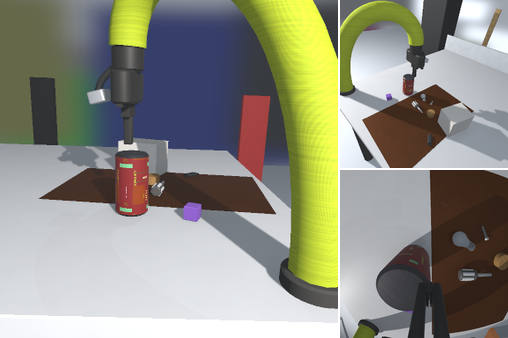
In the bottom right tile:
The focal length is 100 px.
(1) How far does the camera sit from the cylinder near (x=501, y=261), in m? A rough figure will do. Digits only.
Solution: 0.20
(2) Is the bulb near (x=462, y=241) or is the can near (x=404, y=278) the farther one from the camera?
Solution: bulb
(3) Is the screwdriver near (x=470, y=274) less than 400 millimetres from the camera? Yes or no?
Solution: Yes.
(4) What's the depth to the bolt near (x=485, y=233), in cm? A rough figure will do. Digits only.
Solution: 20
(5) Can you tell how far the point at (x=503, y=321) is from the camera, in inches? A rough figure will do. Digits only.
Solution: 59
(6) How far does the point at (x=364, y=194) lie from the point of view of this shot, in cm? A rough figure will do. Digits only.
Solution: 19
